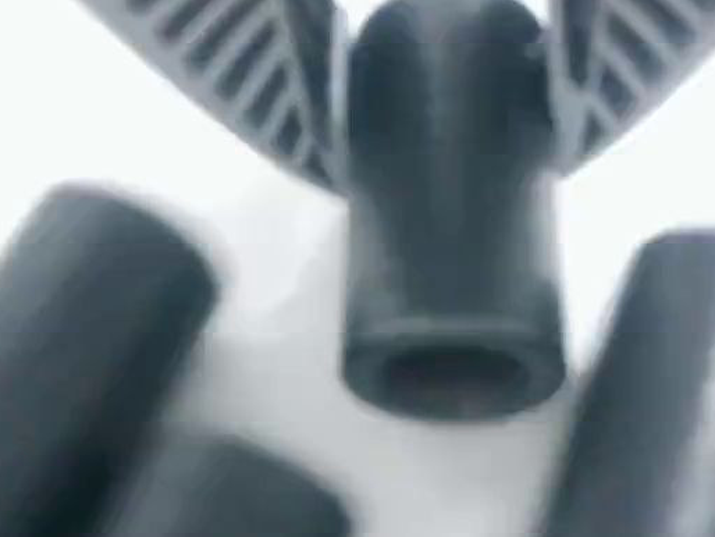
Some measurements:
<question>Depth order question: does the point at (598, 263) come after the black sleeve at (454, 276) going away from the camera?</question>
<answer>yes</answer>
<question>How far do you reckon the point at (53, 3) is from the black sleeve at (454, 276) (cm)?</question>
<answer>The distance is about 8.3cm.</answer>
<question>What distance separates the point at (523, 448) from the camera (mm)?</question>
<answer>That's 156mm.</answer>
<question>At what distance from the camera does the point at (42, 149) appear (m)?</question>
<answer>Its depth is about 0.126m.</answer>
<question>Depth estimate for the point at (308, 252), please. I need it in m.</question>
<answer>I'd estimate 0.133m.</answer>
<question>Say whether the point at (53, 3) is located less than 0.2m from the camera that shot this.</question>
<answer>yes</answer>
